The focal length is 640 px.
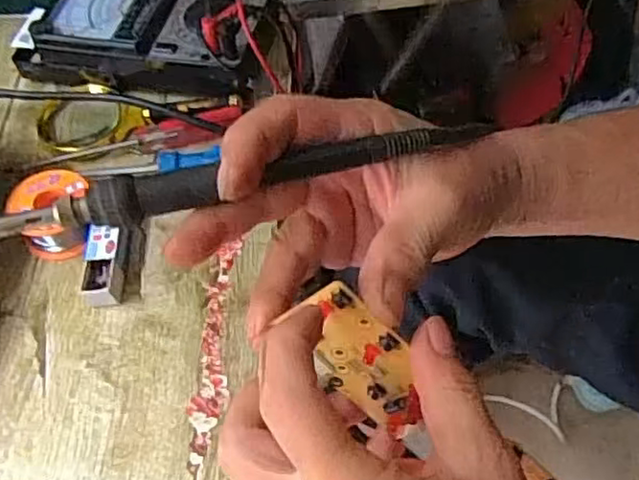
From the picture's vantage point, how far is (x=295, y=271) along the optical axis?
0.29m

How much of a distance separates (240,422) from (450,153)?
149 mm

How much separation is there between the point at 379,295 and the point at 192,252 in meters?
0.08

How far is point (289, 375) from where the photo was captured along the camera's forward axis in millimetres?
213

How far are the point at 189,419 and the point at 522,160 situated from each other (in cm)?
22.8

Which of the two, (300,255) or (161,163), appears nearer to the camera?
(300,255)

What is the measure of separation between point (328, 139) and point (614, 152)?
0.16 m

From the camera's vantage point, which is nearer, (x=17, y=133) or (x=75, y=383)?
(x=75, y=383)

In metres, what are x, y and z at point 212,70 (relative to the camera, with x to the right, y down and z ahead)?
(-0.079, -0.123, 0.496)

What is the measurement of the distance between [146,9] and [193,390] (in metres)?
0.31

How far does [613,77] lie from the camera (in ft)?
3.20

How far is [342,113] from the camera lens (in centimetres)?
27.3

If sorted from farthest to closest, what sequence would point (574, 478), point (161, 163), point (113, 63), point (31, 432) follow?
point (574, 478)
point (113, 63)
point (161, 163)
point (31, 432)

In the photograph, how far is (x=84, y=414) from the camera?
1.195 ft

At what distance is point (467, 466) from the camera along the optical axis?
21.4 cm

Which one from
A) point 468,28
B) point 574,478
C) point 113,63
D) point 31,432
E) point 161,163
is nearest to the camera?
point 31,432

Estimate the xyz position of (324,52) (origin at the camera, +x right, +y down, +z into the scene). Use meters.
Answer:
(0.007, -0.251, 0.915)

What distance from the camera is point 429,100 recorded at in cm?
97.1

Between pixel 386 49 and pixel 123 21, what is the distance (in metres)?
0.49

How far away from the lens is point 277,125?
25.6cm

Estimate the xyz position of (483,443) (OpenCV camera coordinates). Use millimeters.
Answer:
(59, 73, 221)

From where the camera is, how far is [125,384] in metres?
0.38

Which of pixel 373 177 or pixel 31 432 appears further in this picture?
pixel 31 432
